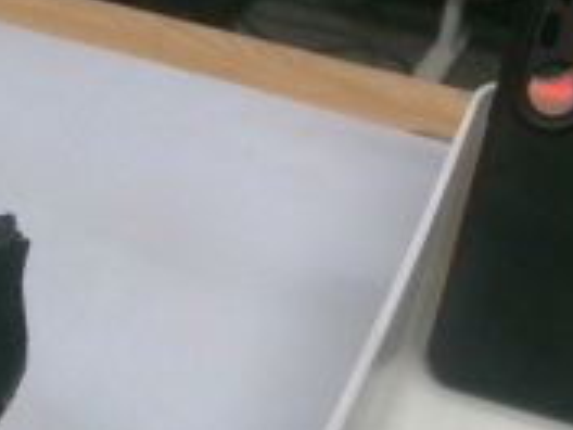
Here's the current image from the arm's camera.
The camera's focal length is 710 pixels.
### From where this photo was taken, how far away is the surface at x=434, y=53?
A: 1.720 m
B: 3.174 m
A

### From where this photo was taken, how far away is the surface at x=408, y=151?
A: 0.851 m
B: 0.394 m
B

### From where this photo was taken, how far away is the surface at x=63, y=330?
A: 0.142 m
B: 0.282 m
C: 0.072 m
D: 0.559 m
B

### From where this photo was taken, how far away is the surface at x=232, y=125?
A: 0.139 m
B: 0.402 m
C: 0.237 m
B

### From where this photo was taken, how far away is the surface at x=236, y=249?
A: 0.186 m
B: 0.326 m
B

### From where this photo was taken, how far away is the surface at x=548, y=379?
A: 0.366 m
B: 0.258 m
B

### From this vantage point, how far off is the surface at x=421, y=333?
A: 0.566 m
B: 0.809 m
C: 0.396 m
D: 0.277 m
D

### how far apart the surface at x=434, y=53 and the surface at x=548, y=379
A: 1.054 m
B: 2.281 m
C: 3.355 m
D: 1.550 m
D

